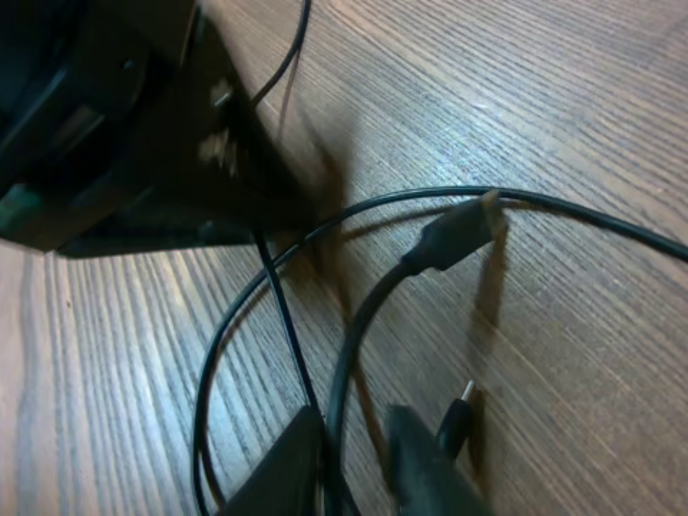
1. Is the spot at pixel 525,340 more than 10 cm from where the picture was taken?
Yes
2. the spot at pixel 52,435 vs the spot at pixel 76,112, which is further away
spot at pixel 52,435
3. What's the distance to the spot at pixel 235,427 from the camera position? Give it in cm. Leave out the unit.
17.3
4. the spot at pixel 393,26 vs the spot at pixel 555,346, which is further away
spot at pixel 393,26
